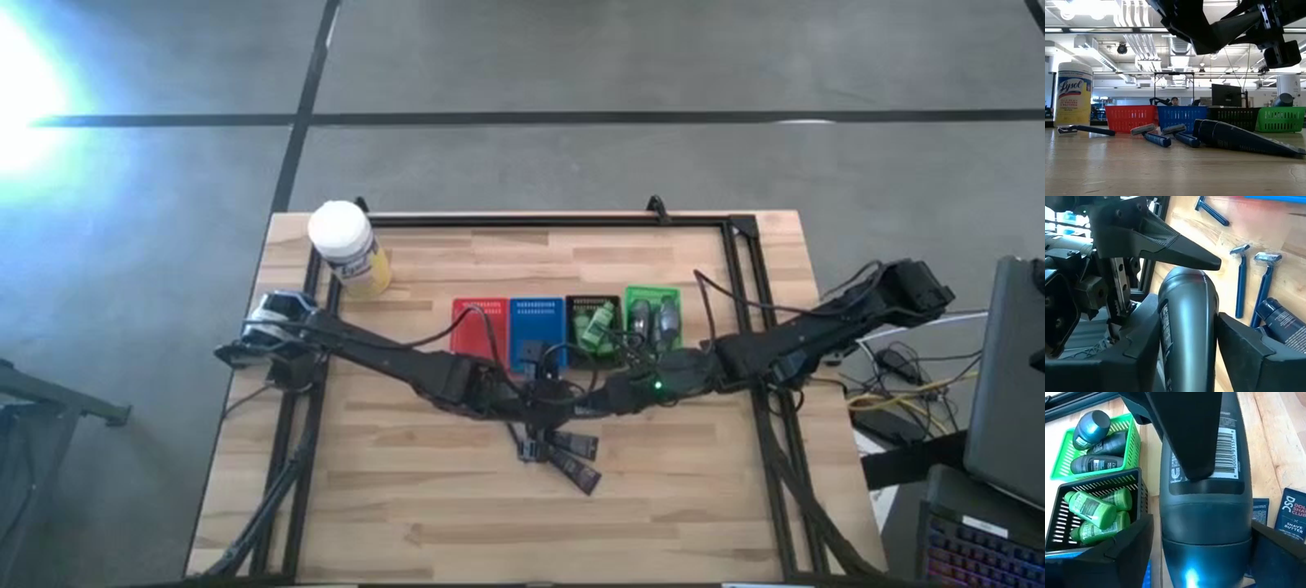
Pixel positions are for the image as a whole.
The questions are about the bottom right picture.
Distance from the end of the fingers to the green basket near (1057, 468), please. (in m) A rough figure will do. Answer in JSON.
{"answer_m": 0.31}

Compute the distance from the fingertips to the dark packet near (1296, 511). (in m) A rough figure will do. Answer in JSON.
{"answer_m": 0.17}

